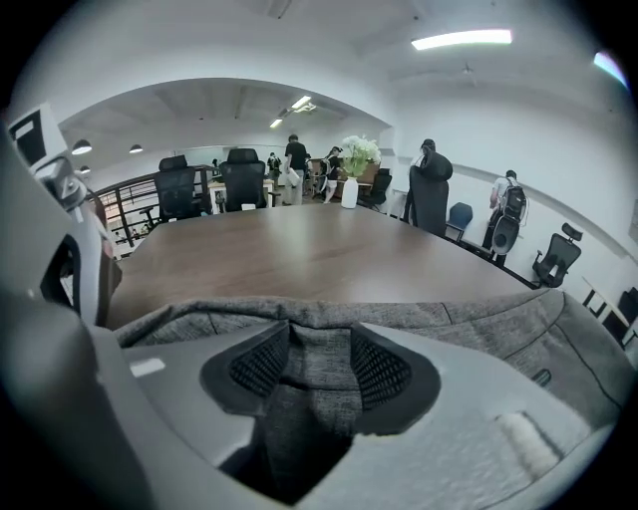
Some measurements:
- greater camera distance (the point at (394, 151), the point at (422, 235)): The point at (394, 151)
- the point at (406, 145) distance to camera: 2.56 meters
- the point at (353, 170) depth beyond the point at (250, 234): 0.22 meters
- the point at (357, 126) z-depth: 3.32 meters
- point-to-point distance the point at (394, 151)–the point at (422, 235): 3.38 meters
- lens-to-point at (393, 200) distance: 3.19 meters
